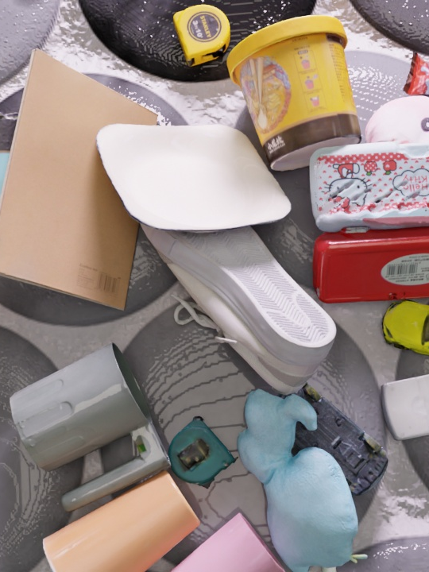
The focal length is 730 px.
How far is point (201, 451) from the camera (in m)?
0.67
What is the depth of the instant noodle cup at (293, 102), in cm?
70.9
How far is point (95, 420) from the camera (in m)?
0.61
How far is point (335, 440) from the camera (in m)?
0.66
